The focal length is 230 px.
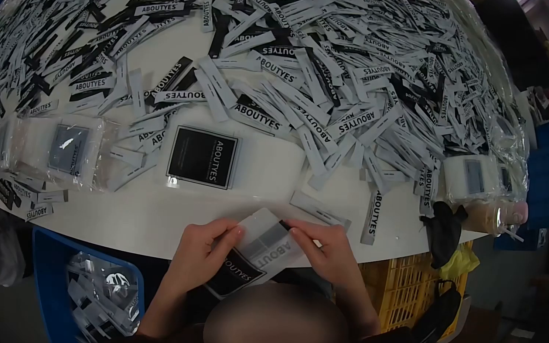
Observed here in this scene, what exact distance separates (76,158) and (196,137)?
0.23 metres

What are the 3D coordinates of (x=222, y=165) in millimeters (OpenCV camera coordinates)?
(-84, -10, 362)

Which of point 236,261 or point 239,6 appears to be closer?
point 236,261

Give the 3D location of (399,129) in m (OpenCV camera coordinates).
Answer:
(0.269, -0.088, 0.428)

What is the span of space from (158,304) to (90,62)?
1.656ft

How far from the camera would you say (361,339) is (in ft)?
0.95

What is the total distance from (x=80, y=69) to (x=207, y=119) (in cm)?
36.5

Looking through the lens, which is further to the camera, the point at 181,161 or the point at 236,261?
the point at 181,161

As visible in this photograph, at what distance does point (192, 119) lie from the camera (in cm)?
35.0

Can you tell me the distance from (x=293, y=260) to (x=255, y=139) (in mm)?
201

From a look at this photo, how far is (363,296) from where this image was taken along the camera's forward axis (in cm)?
28.2

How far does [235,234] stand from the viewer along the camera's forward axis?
270mm

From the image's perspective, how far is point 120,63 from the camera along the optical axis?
35.3 centimetres

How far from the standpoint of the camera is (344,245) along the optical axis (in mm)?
267

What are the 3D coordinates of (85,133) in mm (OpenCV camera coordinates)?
(-328, -65, 288)

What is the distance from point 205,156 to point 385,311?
57.9cm

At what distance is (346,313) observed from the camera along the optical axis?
28.3 centimetres

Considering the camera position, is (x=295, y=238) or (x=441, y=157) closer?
(x=295, y=238)

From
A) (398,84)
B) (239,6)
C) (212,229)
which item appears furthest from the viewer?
(398,84)

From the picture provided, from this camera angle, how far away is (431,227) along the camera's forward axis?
415 mm

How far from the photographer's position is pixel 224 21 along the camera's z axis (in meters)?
0.40

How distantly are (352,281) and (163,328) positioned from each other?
0.902ft

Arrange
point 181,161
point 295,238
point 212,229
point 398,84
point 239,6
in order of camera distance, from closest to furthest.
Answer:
point 212,229
point 295,238
point 181,161
point 239,6
point 398,84
